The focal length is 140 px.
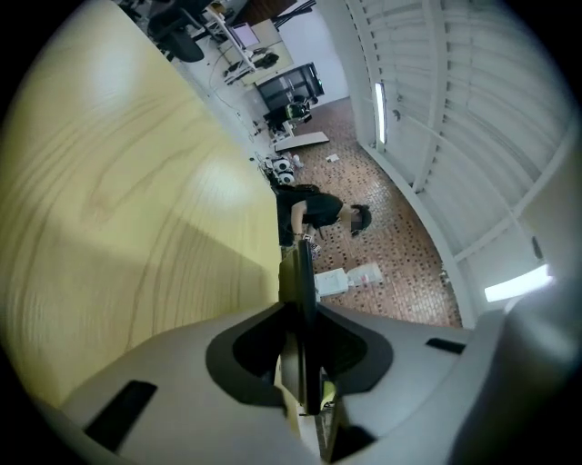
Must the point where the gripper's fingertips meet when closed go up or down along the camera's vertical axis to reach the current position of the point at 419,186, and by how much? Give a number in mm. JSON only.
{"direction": "up", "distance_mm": 1016}

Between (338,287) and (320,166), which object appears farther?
(320,166)

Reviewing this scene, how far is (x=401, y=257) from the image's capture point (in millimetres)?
1867

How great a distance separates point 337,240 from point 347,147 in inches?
114.81

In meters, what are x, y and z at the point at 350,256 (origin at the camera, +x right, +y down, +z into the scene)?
(0.941, 0.358, 2.211)

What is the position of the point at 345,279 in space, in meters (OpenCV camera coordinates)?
(0.718, 0.628, 1.848)

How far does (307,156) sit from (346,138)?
1402 millimetres

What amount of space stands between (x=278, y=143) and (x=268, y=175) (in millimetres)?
2422

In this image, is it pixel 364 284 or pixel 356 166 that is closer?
pixel 364 284

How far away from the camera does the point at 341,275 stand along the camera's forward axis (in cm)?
188.2

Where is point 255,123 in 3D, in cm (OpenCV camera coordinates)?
(-92.6, -269.7, 268.5)

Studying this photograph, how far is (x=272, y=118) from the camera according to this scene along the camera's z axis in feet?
8.183

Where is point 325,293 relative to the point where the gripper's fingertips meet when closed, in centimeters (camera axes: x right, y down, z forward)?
(43.1, 79.4, 176.6)

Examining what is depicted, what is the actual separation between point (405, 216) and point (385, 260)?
942 mm

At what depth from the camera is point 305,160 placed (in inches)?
152.64

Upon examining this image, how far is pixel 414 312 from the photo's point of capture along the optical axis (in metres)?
1.448

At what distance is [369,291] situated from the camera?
184.9 centimetres

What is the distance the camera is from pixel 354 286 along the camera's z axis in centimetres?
197.7

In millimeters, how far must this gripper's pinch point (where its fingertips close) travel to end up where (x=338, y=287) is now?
1960

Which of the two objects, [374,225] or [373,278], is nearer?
[373,278]

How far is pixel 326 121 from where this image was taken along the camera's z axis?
4670mm

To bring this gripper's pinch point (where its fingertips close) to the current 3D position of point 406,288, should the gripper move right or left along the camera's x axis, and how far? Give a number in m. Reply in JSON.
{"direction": "right", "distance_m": 1.654}

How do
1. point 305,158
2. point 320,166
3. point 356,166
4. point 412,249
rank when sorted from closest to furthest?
point 412,249 < point 356,166 < point 320,166 < point 305,158

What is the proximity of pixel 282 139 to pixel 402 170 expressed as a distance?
3.395 meters

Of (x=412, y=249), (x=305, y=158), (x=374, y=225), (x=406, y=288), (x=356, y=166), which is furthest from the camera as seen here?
(x=305, y=158)

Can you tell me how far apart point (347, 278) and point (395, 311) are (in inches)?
35.00

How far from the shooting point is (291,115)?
237.5 centimetres
